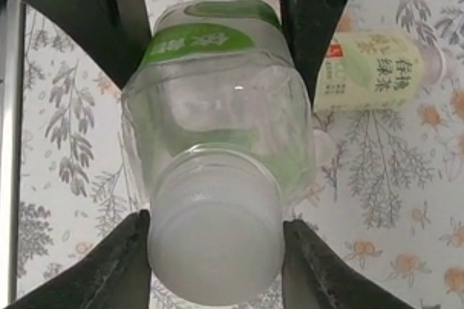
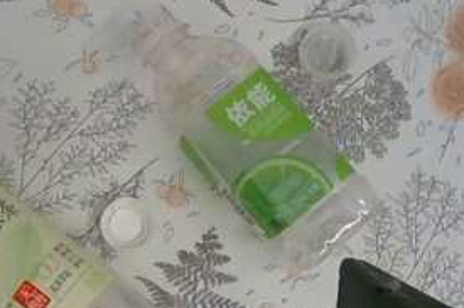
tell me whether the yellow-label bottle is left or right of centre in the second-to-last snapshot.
right
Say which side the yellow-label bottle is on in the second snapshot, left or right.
left
